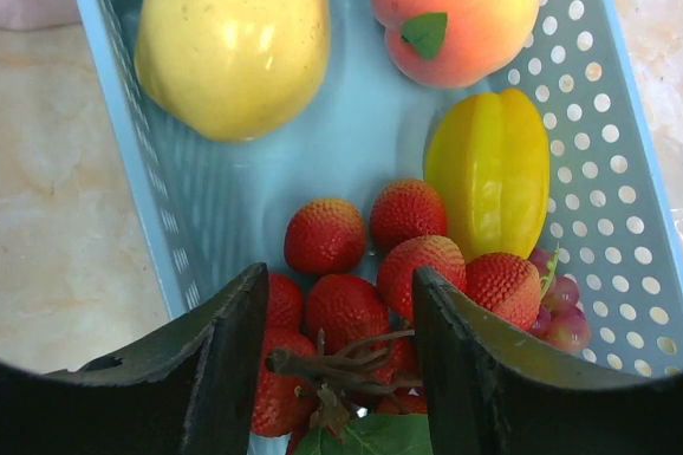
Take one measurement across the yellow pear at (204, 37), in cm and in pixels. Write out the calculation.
Physical size ≈ 7.2 cm
Endpoints: (137, 37), (329, 37)
Size in the image = 329 - 137 = 192 px
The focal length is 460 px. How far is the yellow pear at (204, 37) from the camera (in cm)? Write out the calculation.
Depth = focal length × physical size / size in the image = 460 × 7.2 / 192 = 17.2 cm
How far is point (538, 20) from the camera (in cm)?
23.1
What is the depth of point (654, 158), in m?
0.20
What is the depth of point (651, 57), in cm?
32.4
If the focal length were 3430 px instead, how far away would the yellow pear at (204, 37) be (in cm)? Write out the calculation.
Depth = focal length × physical size / size in the image = 3430 × 7.2 / 192 = 128.6 cm
